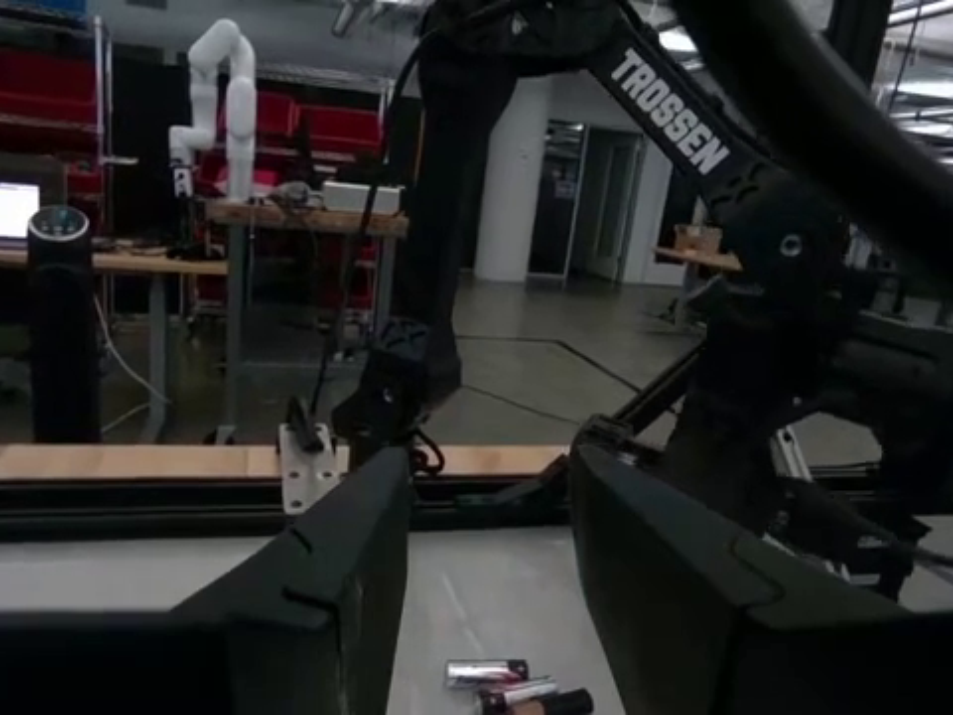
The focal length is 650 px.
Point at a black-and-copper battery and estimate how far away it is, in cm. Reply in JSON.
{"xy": [471, 674], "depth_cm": 37.3}
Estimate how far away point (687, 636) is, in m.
0.066
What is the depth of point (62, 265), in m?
1.362
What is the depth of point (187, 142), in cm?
241.2
